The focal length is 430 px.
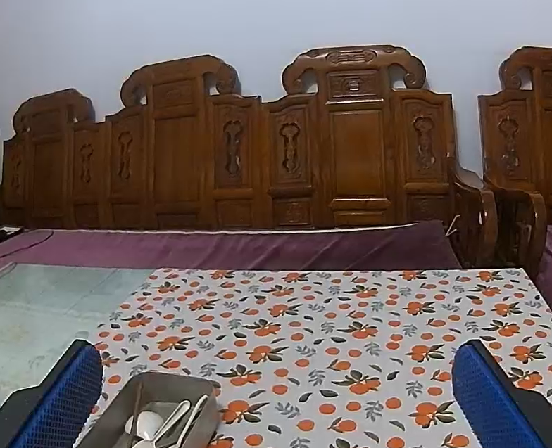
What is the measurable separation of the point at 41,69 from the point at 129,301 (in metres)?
1.582

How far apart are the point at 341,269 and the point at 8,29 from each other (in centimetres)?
207.7

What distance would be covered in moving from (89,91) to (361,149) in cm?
124.4

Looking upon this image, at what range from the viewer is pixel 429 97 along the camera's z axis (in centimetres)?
144.1

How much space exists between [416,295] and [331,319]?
0.592 ft

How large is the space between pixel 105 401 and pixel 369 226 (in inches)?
45.21

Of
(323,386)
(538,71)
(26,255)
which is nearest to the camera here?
(323,386)

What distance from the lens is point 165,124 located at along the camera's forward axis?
169.9 cm

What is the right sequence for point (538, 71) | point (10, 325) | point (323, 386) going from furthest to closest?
point (538, 71)
point (10, 325)
point (323, 386)

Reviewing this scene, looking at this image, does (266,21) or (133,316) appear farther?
(266,21)

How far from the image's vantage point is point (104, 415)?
0.467 meters

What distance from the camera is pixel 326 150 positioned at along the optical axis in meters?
1.551

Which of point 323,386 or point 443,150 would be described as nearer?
point 323,386

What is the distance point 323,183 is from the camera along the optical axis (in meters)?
1.558

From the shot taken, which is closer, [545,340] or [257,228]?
[545,340]

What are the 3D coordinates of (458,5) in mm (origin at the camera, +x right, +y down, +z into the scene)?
(671, -805, 1348)

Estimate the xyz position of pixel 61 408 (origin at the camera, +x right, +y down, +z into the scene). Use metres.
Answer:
(-0.051, 0.044, 0.087)

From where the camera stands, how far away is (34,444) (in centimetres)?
7.3

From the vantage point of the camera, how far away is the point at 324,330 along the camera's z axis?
2.360ft

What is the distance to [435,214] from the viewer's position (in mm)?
1459

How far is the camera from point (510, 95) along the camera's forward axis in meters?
1.362

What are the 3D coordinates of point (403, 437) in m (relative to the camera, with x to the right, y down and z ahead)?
(0.153, 0.256, 0.462)

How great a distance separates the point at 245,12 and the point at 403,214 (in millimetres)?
977
